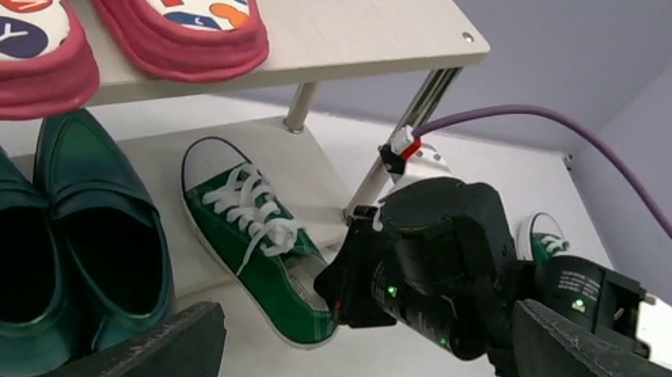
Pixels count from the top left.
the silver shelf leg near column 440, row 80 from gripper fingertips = 39.0 cm
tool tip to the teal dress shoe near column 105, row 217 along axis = 22.4 cm
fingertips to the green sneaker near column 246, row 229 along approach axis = 26.3 cm
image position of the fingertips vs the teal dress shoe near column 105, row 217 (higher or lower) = lower
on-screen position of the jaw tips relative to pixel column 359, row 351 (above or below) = above
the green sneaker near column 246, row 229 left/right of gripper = left
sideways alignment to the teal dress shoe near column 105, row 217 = left by 23.3 cm
